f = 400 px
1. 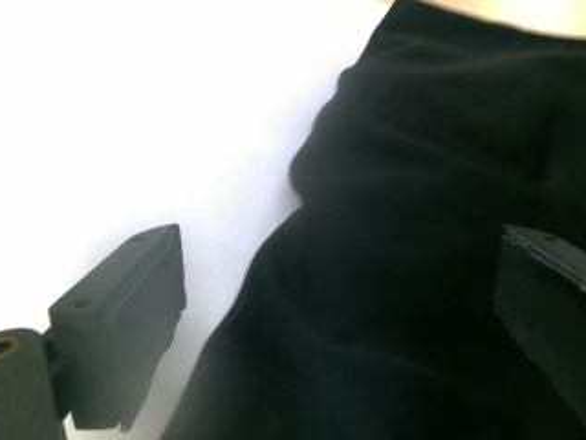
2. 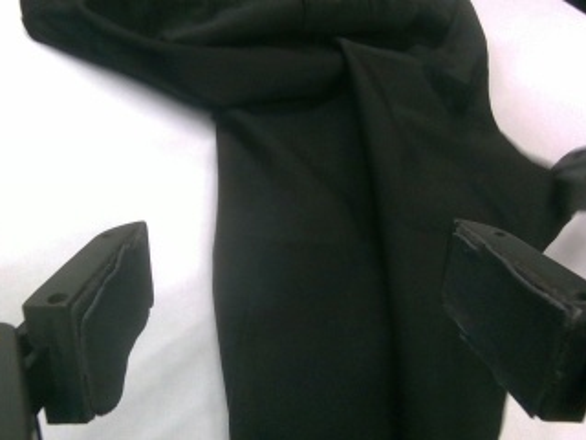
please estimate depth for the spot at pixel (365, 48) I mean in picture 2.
237 millimetres

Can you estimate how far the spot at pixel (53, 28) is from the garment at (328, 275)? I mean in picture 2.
189 millimetres

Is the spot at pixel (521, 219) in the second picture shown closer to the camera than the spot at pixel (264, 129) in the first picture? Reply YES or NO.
NO

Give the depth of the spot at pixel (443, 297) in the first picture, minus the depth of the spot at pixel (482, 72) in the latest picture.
-169 millimetres

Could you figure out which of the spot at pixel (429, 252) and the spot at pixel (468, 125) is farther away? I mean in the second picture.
the spot at pixel (468, 125)

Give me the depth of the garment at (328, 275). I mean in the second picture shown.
172 millimetres

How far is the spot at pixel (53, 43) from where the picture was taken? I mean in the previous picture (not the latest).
216 millimetres

